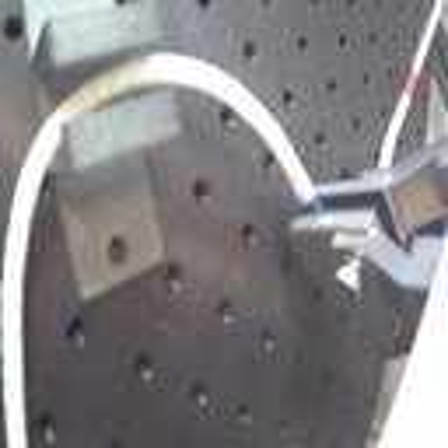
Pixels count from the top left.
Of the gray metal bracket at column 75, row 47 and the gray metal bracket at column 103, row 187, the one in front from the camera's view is the gray metal bracket at column 75, row 47.
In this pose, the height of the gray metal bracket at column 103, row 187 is 2.7 cm.
